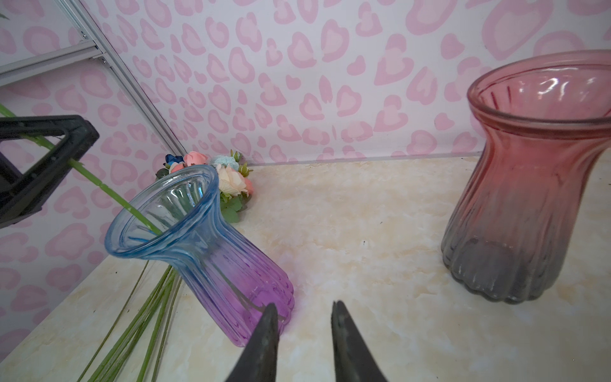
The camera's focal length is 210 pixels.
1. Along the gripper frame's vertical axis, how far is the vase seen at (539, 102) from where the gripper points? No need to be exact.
In the wrist camera image, the vertical offset of the vase seen at (539, 102) from the gripper's pointing line is 7 cm up.
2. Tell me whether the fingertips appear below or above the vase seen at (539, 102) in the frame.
The fingertips appear below the vase seen at (539, 102) in the frame.
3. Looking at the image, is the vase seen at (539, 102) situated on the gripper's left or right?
Relative to the end effector, the vase seen at (539, 102) falls on the right.
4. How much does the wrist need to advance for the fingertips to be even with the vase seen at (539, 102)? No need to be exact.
Ignoring sideways offset, the vase seen at (539, 102) is ahead of the fingertips along the gripper's axis by 12 cm.
